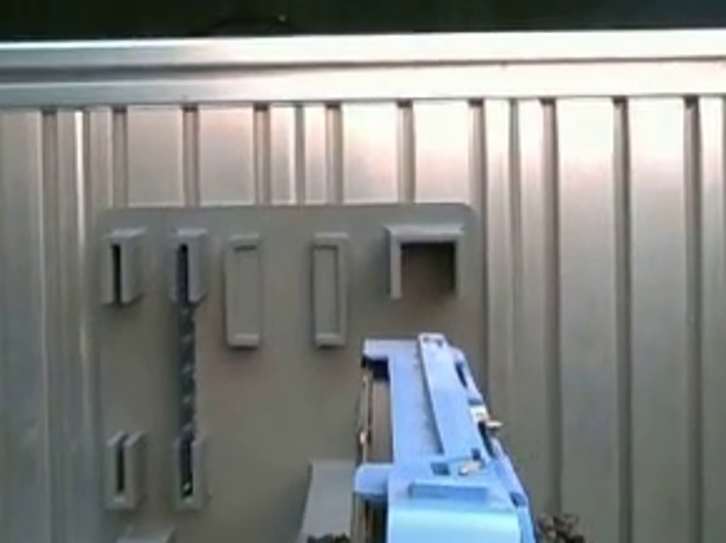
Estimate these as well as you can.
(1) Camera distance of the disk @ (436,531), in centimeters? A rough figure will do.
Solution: approximately 13 centimeters
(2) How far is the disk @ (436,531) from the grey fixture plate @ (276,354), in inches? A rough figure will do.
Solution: approximately 17 inches
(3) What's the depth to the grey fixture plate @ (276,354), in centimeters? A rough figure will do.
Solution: approximately 55 centimeters
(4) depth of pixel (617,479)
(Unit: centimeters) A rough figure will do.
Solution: approximately 56 centimeters
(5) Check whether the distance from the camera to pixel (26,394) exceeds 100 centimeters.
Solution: no
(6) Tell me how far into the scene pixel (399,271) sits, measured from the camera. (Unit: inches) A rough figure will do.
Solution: approximately 20 inches
